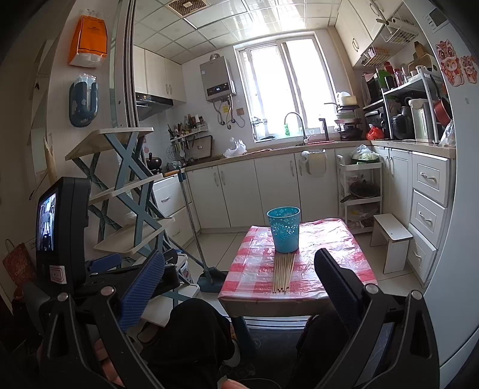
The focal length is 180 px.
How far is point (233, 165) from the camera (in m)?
1.735
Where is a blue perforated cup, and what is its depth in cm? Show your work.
Location: (285, 217)
Edge pixels: (271, 229), (298, 229)
Size in pixels = 298 - 271 = 27 px
Physical size ≈ 10.7 cm
Depth = focal length * physical size / size in pixels = 180 * 10.7 / 27 = 71.3 cm
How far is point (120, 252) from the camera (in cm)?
41.8
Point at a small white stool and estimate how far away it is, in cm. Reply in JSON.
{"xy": [388, 231], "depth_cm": 86.0}
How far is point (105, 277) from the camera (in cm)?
9.5
